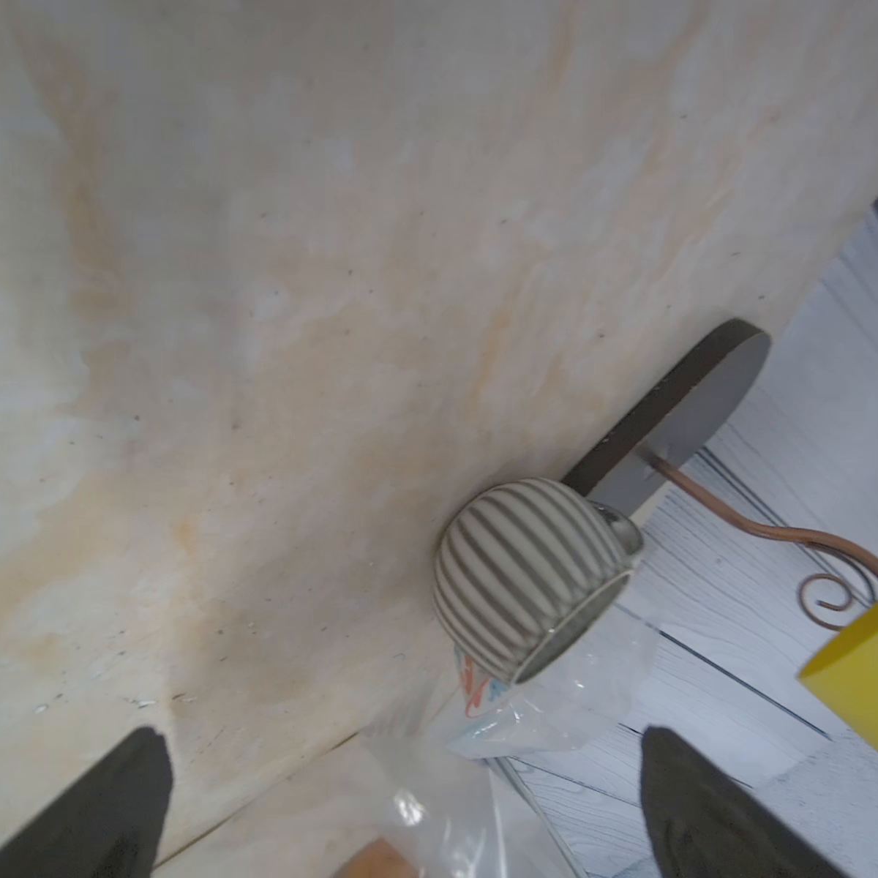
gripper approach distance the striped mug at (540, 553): 127 mm
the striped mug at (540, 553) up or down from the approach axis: down
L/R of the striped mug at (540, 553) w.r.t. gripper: right
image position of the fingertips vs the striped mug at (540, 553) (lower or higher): lower
